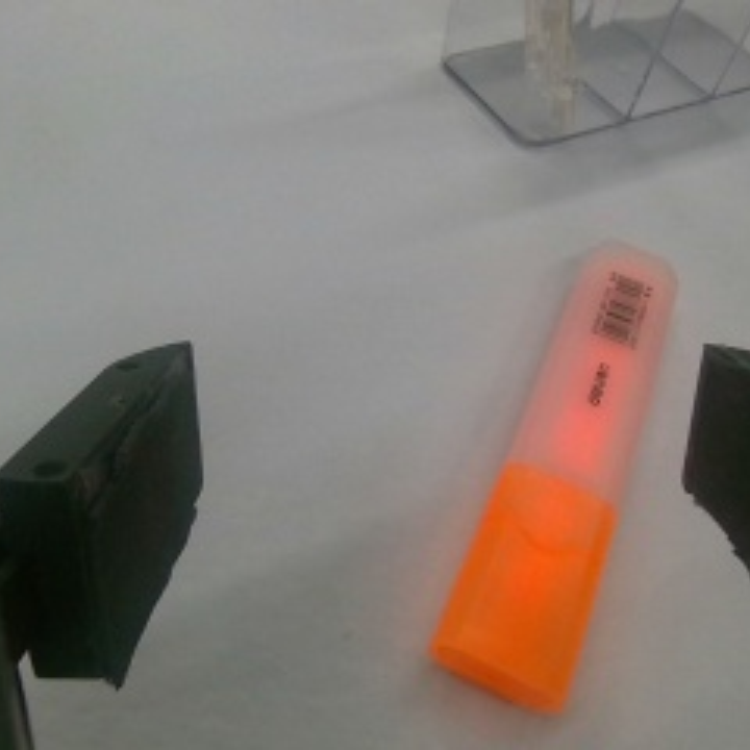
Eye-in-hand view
the orange highlighter width across = 23 mm
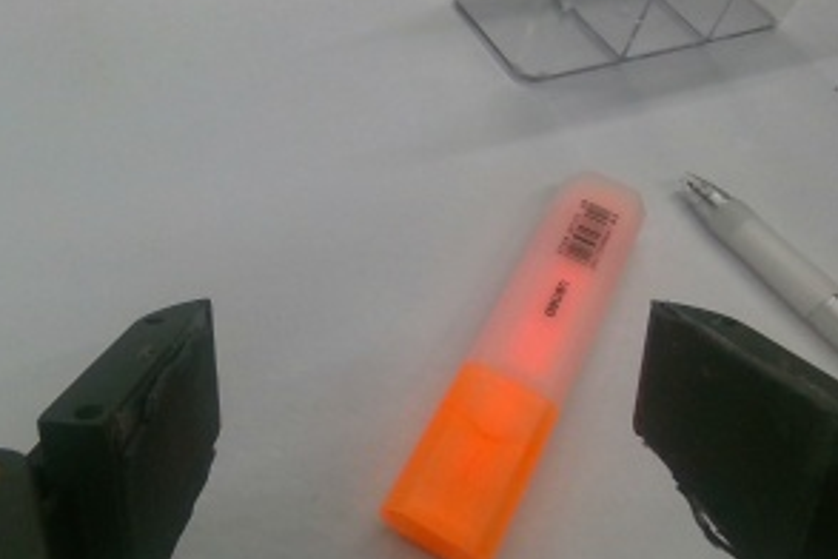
the highlighter width across = 23 mm
